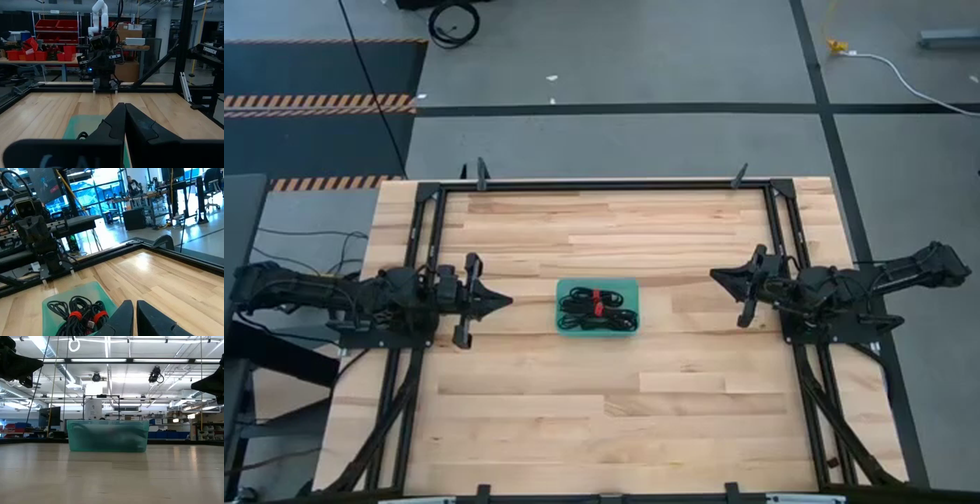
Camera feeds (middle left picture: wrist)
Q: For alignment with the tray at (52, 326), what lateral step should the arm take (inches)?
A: Roughly 5.2 in left.
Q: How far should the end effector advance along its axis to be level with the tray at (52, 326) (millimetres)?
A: Around 193 mm to go.
